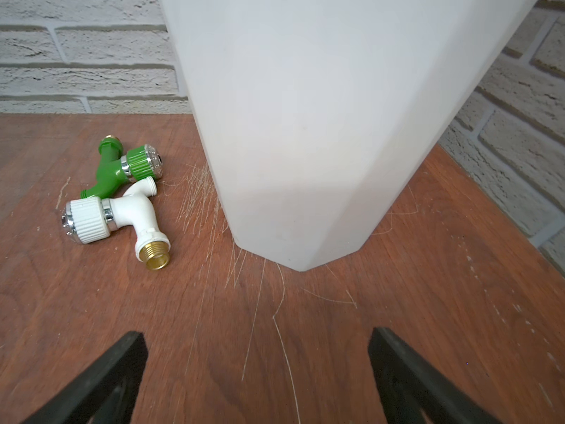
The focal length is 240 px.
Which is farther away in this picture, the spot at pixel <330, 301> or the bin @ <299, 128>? Farther: the spot at pixel <330, 301>
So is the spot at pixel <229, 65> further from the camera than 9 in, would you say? No.
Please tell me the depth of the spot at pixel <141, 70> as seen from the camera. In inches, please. 14.0 in from the camera.
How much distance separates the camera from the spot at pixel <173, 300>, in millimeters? Looks like 187 mm.
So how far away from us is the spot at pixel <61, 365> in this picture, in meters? Around 0.151 m.
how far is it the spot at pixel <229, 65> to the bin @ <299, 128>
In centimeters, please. 4.0 cm or so.
